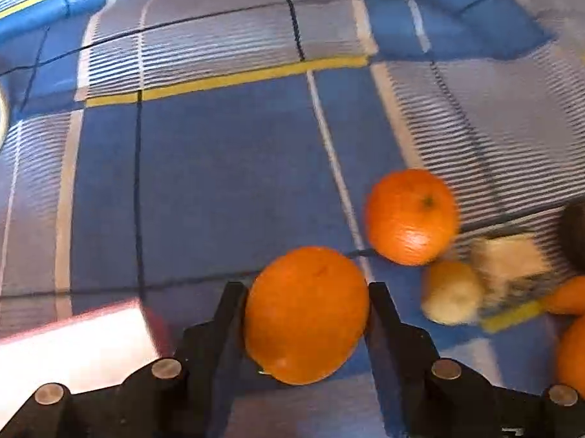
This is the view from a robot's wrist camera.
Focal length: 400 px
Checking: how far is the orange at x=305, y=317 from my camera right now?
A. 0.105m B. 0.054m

A.

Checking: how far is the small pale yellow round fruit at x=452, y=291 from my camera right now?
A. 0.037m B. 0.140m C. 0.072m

B.

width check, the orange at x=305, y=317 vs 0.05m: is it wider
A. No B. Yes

A.

